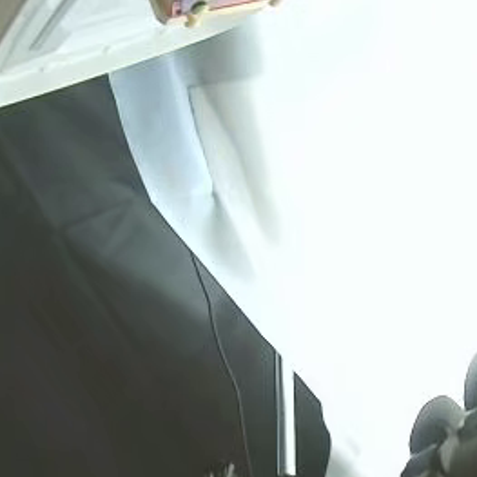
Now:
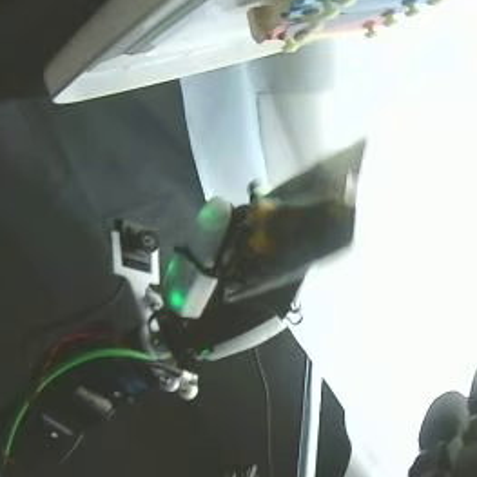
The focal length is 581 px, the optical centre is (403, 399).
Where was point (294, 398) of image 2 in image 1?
[266, 394]
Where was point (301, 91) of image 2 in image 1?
[232, 79]
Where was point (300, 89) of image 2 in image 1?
[230, 78]
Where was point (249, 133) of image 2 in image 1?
[186, 129]
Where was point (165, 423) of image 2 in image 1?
[140, 432]
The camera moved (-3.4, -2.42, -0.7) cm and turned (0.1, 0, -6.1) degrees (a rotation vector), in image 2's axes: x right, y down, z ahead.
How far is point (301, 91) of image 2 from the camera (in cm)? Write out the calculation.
Same point in image 1: (232, 79)
Lens distortion: too large to triangulate
Estimated depth: about 59.3 cm
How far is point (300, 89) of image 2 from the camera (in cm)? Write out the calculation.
Same point in image 1: (230, 78)
Lens distortion: too large to triangulate
Estimated depth: about 59.3 cm
